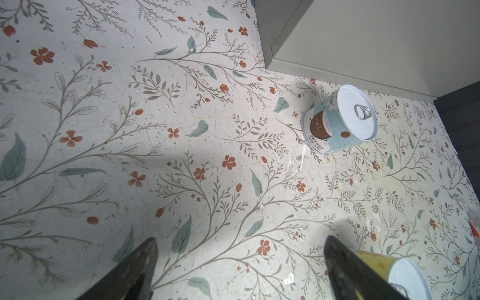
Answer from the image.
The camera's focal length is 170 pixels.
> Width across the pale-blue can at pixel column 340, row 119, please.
0.069 m
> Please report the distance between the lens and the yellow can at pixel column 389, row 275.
0.164 m
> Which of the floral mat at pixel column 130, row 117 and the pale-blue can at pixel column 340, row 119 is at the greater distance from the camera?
the pale-blue can
